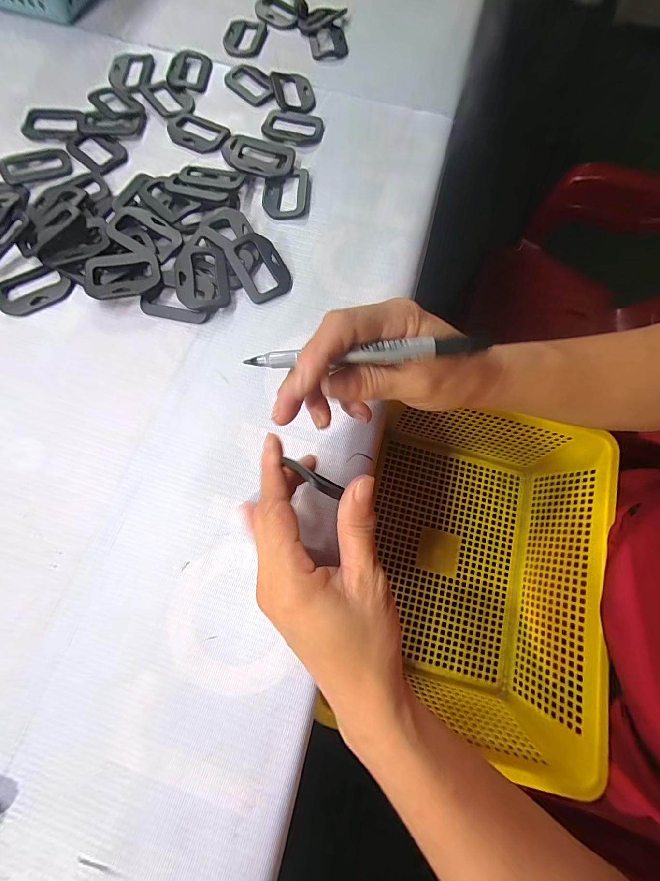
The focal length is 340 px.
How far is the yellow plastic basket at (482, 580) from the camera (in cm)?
34.8
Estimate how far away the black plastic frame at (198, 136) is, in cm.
34.9
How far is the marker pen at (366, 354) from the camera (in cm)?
17.5
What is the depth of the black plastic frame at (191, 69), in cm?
37.6
